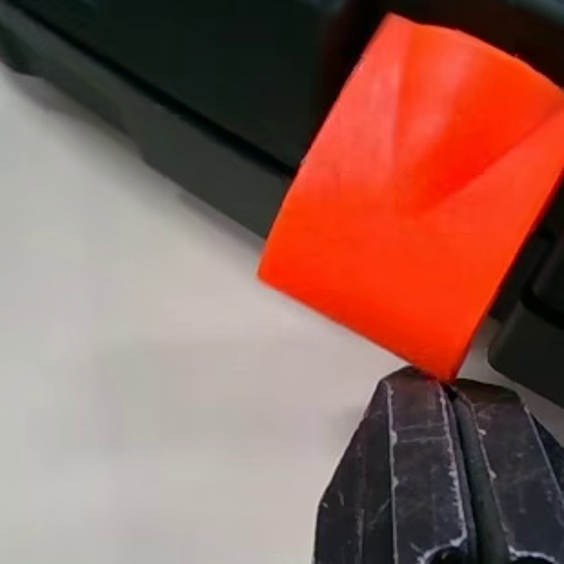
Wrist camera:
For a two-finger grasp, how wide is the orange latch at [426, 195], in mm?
27 millimeters
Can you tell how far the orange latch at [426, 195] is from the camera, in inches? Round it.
3 inches
